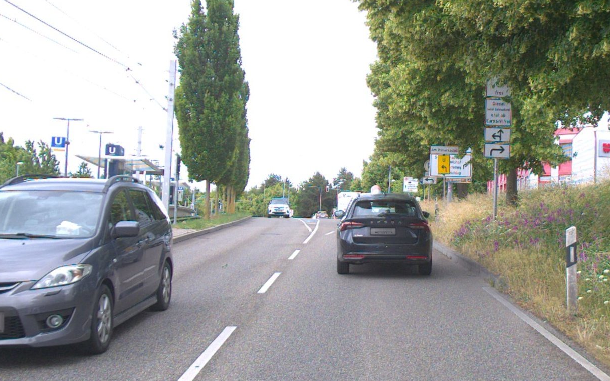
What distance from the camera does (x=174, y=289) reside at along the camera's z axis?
432 inches

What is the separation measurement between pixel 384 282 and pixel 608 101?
246 inches

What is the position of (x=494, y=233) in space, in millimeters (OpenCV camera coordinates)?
(3886, 838, 16326)

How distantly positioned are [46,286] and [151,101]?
32.2 meters

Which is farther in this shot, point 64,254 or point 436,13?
point 436,13

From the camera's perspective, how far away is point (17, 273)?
7.84m

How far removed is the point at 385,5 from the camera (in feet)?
47.1

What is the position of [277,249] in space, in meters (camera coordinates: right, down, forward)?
(-0.72, 1.49, 21.77)

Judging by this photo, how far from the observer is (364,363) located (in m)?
7.26

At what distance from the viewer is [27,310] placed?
770 cm

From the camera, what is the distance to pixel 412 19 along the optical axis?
1406cm

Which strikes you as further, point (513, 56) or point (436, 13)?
point (436, 13)

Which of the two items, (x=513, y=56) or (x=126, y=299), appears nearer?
(x=126, y=299)

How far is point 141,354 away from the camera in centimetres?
769

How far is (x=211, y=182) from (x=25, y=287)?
35690 millimetres

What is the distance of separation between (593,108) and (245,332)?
1071 cm

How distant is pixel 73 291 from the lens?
778cm

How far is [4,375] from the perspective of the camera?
699 cm

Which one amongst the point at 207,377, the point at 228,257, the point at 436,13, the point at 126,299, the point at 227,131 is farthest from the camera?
the point at 227,131

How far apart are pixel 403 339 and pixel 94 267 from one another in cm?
314

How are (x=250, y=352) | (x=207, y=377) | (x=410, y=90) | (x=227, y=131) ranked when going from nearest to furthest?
1. (x=207, y=377)
2. (x=250, y=352)
3. (x=410, y=90)
4. (x=227, y=131)

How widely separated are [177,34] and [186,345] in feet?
120

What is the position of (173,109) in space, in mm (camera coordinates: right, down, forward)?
(-6184, -3643, 39022)
